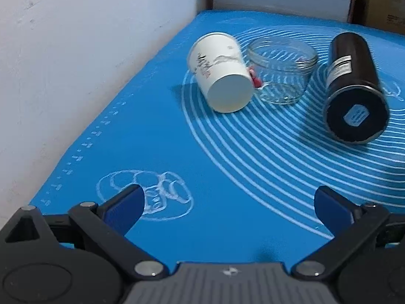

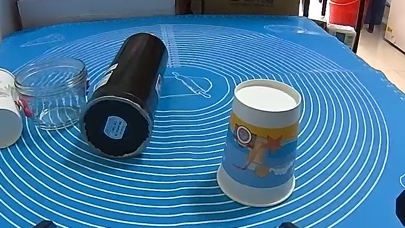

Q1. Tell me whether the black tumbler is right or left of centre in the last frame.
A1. left

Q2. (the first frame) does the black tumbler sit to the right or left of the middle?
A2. right

